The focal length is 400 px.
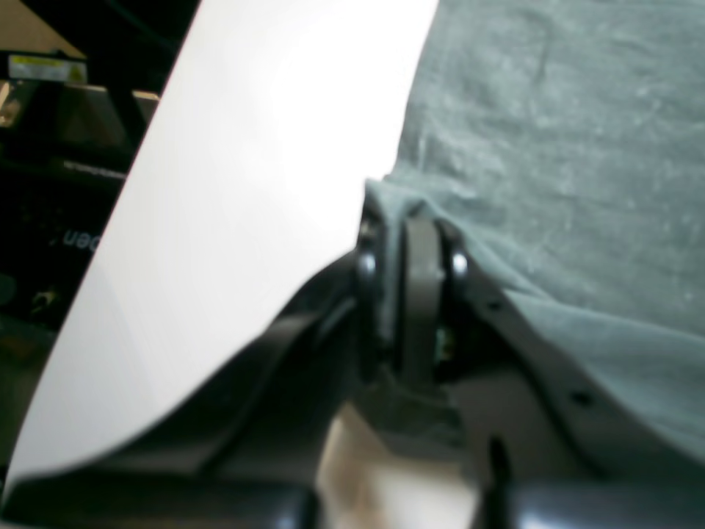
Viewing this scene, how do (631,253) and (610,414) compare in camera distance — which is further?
(631,253)

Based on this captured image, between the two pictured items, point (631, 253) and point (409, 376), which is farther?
point (631, 253)

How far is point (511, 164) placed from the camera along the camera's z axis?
20.5 centimetres

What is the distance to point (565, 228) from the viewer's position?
18.9cm

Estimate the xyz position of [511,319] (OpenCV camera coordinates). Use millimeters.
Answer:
(32, 11, 78)

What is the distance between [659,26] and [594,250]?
13.9cm

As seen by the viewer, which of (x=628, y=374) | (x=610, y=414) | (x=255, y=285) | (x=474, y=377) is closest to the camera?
(x=610, y=414)

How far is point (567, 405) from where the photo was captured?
57mm

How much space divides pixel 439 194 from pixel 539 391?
16.1 cm

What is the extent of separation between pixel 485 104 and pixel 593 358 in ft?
0.479

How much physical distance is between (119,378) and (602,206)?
0.886 feet

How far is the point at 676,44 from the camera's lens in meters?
0.197

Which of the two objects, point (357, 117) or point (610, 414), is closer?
point (610, 414)

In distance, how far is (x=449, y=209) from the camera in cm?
20.7

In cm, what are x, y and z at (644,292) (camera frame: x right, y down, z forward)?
(13.6, 1.3, 17.0)

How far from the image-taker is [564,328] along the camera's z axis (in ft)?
0.560

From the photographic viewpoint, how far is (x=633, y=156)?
188 mm

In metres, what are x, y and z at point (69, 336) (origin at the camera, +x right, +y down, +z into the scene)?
(-0.159, 0.041, 0.246)

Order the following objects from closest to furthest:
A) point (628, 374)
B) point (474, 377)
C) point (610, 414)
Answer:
point (610, 414)
point (474, 377)
point (628, 374)

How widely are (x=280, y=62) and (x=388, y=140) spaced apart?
0.095 meters

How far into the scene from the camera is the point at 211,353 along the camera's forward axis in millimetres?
222

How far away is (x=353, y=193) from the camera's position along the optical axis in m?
0.226

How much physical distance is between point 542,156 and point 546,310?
0.083 m
